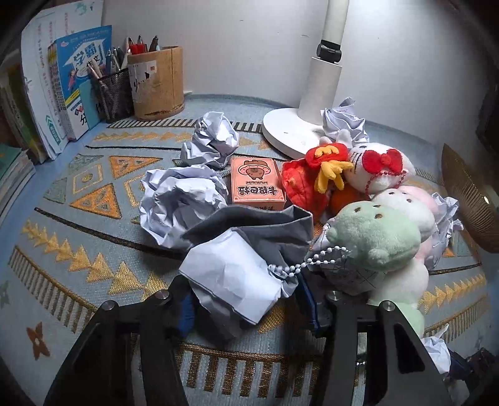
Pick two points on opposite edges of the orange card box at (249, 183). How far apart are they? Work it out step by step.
True span ≈ 4.0 cm
Opposite edges: (230, 183), (280, 183)
Apparent span = 280 - 230 = 50 px
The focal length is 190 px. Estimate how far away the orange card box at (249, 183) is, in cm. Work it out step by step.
Distance from the camera = focal length · true span / apparent span = 190 · 4.0 / 50 = 15.2 cm
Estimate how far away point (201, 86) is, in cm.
29.9
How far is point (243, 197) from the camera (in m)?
0.143
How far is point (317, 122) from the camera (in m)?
0.249
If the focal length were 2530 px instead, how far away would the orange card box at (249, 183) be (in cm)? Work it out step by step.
Distance from the camera = focal length · true span / apparent span = 2530 · 4.0 / 50 = 202.4 cm
